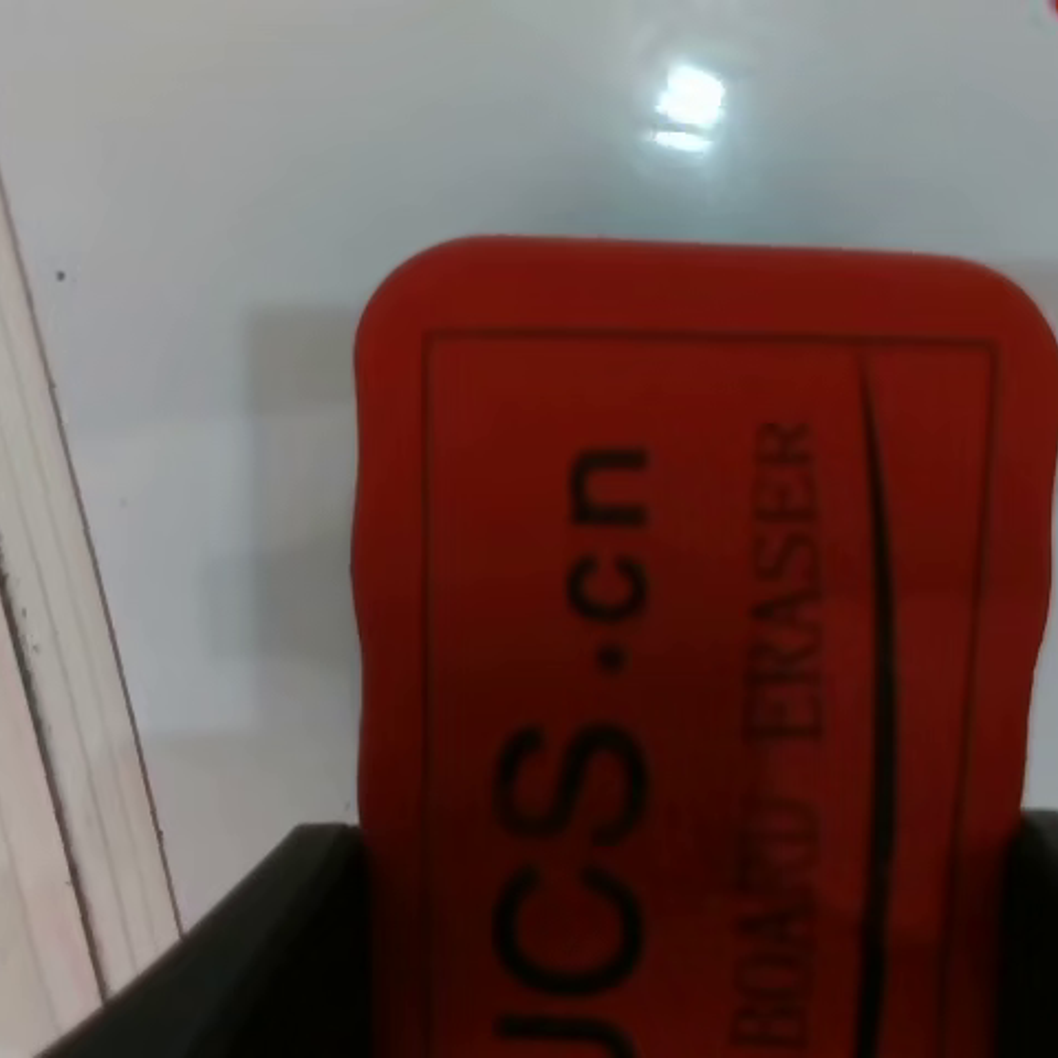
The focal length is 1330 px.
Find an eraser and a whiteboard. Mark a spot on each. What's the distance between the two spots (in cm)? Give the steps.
Eraser: pixel (702, 618), depth ≈ 11.0 cm
Whiteboard: pixel (589, 131), depth ≈ 14.6 cm
Difference across the image ≈ 5.2 cm
Depth difference = 14.6 - 11.0 = 3.6 cm
Distance = sqrt(difference across the image^2 + depth difference^2) = sqrt(5.2^2 + 3.6^2) = 6.3 cm
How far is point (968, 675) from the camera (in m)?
0.111
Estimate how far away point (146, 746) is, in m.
0.160
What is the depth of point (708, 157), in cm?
14.7
